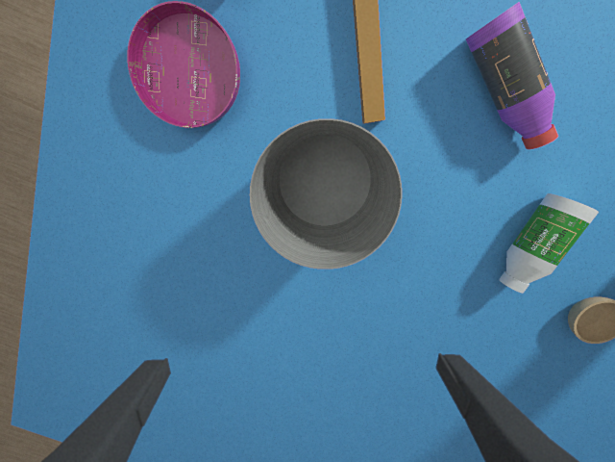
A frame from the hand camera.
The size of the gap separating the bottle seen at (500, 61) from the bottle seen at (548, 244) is 2.5 inches.
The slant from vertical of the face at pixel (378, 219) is 5°.
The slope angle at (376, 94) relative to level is 0°.
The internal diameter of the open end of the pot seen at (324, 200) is 5.4 inches.
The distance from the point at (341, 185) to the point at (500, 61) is 8.0 inches.
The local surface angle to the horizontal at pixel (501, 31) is 20°.
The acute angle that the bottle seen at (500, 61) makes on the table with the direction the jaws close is 56°.
